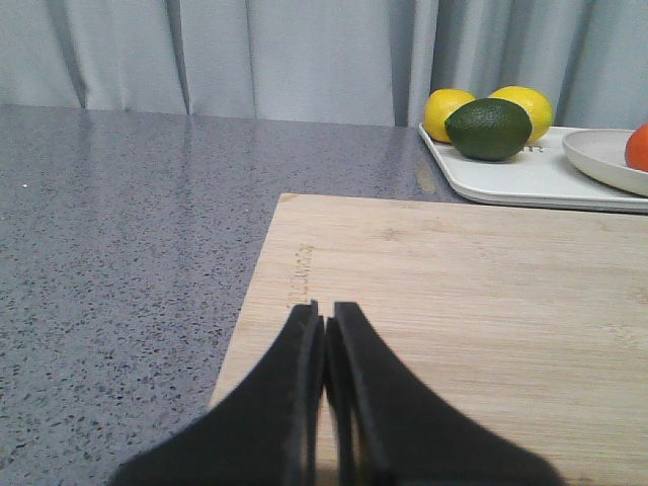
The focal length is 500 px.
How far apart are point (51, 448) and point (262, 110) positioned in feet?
1.79

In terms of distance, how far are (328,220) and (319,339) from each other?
231 millimetres

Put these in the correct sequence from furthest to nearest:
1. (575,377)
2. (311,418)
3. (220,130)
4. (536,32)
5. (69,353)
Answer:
1. (536,32)
2. (220,130)
3. (69,353)
4. (575,377)
5. (311,418)

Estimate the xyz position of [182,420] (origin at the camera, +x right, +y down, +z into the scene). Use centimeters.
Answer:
(-5.6, 7.9, 19.7)

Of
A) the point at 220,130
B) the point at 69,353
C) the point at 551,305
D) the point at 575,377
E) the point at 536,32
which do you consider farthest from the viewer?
the point at 536,32

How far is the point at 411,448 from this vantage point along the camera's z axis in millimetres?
63

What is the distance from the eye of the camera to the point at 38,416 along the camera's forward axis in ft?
0.64

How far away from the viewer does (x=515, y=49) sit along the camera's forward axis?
0.69 m

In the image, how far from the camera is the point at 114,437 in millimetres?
189

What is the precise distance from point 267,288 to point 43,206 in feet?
0.74

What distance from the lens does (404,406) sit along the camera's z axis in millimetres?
74

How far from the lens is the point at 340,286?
0.26 metres

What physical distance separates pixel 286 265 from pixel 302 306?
160 mm

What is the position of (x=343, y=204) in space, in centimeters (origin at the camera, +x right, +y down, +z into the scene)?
(1.4, -1.2, 37.0)

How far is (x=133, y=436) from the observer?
0.19 meters

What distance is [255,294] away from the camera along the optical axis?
0.830 ft

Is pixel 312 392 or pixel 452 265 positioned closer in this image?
pixel 312 392

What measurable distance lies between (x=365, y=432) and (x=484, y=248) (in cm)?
26.2

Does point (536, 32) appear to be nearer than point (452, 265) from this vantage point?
No

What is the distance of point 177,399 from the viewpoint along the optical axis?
0.21 m

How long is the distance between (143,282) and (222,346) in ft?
0.26

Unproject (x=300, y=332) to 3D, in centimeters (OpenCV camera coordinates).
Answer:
(-0.5, 2.4, 10.4)
